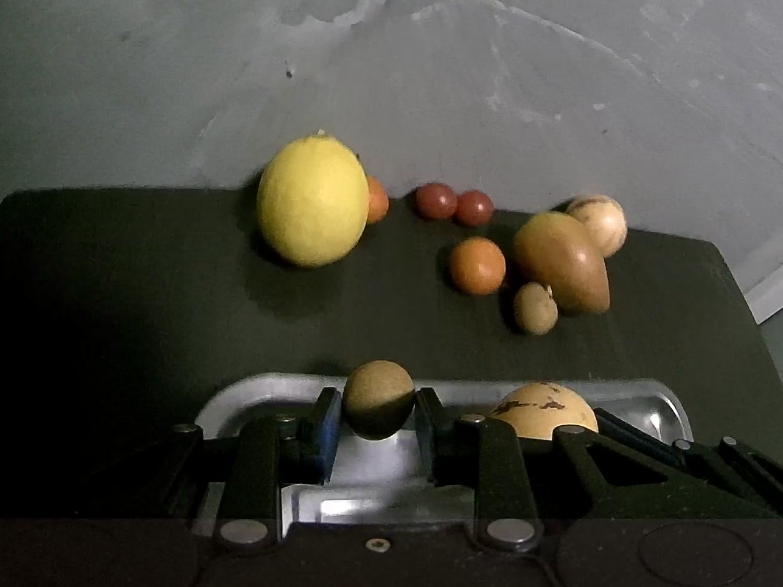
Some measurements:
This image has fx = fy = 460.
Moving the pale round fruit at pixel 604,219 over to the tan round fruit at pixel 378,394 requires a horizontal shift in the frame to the left.
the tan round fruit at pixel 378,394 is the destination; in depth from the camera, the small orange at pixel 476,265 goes closer
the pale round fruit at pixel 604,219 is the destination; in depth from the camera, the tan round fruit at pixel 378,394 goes farther
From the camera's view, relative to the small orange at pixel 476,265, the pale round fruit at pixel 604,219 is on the right.
